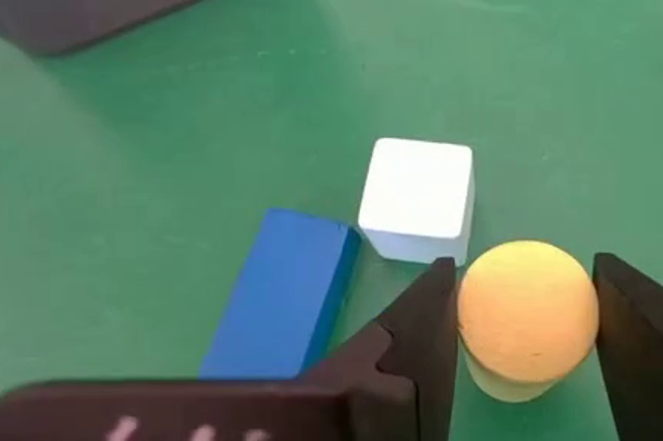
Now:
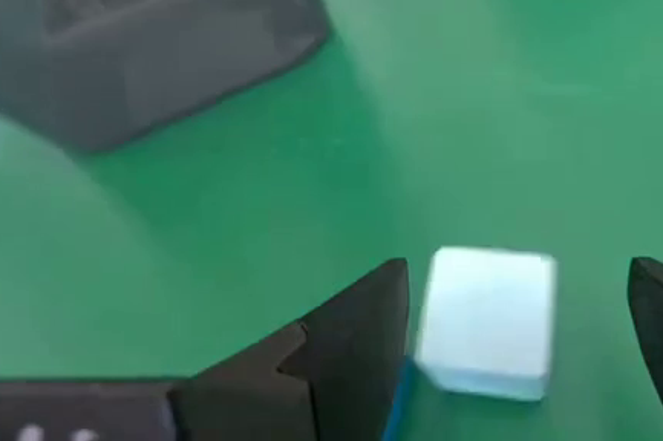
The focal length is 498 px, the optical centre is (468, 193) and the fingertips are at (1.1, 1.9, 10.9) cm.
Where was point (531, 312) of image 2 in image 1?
[454, 189]
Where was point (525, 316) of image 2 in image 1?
[449, 192]
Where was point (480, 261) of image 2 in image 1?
[412, 149]
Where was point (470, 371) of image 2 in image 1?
[402, 235]
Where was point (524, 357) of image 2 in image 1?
[446, 223]
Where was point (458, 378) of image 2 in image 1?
[391, 242]
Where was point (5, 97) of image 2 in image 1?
out of view
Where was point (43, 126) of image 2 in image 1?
out of view
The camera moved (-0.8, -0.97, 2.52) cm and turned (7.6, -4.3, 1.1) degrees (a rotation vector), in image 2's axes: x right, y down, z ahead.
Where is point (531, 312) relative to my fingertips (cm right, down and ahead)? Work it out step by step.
Match in image 1: (454, 189)
Lens distortion: small
Corrected for the turn = (454, 189) rotated by (-7.6, 4.3, -1.1) degrees = (492, 255)
Parallax in y = 255 - 312 = -57 px
Pixels from centre = 255 - 193 = 62 px
Depth = (focal length * move down - pixels from centre * move ahead) / parallax = (498 * (-0.97) - 62 * 2.52) / (-57) = (-483.06 - 156.24) / (-57) = -639.3 / (-57) = 11.2 cm
Right of the camera = (x - centre x) * depth / focal length = (531 - 468) * 11.2 / 498 = 1.4 cm
Down from the camera = (y - centre y) * depth / focal length = (312 - 193) * 11.2 / 498 = 2.7 cm
From the fingertips = (right, down, depth) - fingertips = (1.4, 2.7, 11.2) - (1.1, 1.9, 10.9) = (0.3, 0.8, 0.3) cm
Between the fingers? yes
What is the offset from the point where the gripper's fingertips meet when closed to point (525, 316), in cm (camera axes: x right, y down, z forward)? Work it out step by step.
Match in image 1: (449, 192)
Lens distortion: small
Corrected for the turn = (449, 192) rotated by (-7.6, 4.3, -1.1) degrees = (487, 258)
Parallax in y = 258 - 316 = -58 px
Pixels from centre = 258 - 193 = 65 px
Depth = (focal length * move down - pixels from centre * move ahead) / parallax = (498 * (-0.97) - 65 * 2.52) / (-58) = (-483.06 - 163.8) / (-58) = -646.86 / (-58) = 11.2 cm
Right of the camera = (x - centre x) * depth / focal length = (525 - 468) * 11.2 / 498 = 1.3 cm
Down from the camera = (y - centre y) * depth / focal length = (316 - 193) * 11.2 / 498 = 2.8 cm
From the fingertips = (right, down, depth) - fingertips = (1.3, 2.8, 11.2) - (1.1, 1.9, 10.9) = (0.2, 0.9, 0.3) cm
Between the fingers? yes
